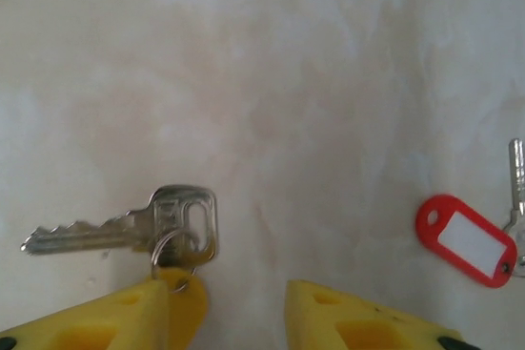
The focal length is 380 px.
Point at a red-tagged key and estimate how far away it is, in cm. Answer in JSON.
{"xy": [451, 229], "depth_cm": 13.7}
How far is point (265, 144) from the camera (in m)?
0.12
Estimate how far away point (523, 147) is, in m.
0.15
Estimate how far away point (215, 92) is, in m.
0.12
